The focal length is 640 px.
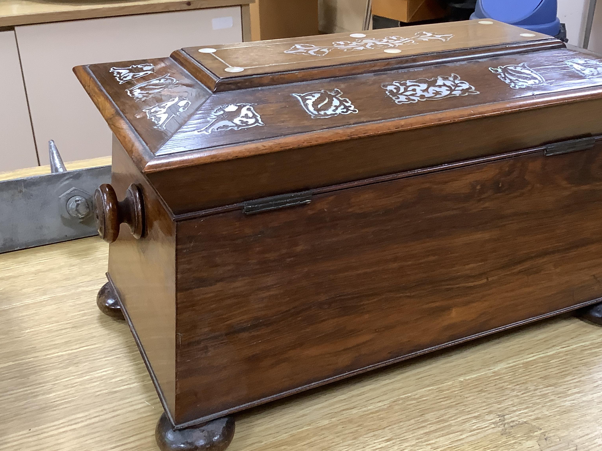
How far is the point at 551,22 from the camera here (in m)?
1.47

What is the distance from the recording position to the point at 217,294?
1.76 ft

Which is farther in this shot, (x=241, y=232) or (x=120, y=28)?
(x=120, y=28)

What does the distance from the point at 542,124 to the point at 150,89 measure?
371 millimetres

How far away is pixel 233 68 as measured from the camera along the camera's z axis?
60cm

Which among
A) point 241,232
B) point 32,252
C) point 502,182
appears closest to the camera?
point 241,232

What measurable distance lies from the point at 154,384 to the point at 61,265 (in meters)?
0.30

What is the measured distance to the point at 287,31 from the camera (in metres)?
3.69

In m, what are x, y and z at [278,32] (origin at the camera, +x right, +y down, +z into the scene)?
(-0.13, -1.09, 3.65)

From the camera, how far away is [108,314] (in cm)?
74

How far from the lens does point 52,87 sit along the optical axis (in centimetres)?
195

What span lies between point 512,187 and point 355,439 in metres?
0.29

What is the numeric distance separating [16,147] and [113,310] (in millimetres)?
1435

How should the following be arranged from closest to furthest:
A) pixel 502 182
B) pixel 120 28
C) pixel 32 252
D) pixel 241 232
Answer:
pixel 241 232, pixel 502 182, pixel 32 252, pixel 120 28

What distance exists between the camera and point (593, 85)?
0.60m

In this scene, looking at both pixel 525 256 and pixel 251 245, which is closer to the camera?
pixel 251 245

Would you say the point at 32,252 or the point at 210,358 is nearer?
the point at 210,358

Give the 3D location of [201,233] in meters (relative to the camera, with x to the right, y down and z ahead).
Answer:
(-0.08, 0.01, 0.51)

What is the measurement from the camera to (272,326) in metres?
0.56

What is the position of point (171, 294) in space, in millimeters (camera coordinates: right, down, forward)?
(-108, 58, 534)

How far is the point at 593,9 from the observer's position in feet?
8.91

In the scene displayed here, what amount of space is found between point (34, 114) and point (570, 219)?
1712 millimetres

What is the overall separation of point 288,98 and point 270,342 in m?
0.22
